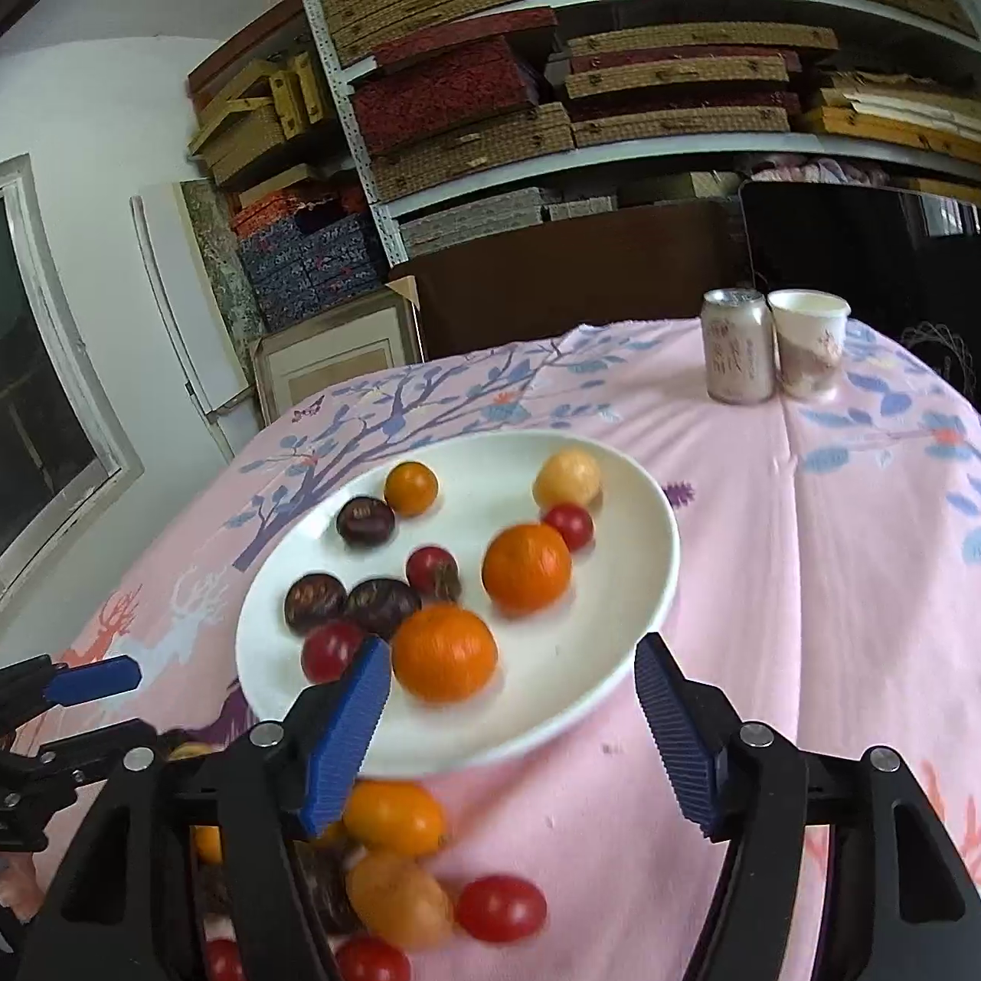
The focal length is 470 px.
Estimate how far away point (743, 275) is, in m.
0.92
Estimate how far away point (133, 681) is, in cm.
17.5
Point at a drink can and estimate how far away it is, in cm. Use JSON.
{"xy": [739, 340], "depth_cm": 33.2}
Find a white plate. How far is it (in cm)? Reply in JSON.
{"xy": [564, 658], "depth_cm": 21.3}
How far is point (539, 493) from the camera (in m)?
0.28
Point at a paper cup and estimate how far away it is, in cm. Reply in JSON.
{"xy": [811, 319], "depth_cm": 29.0}
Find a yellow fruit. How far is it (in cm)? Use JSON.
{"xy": [569, 479], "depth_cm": 27.0}
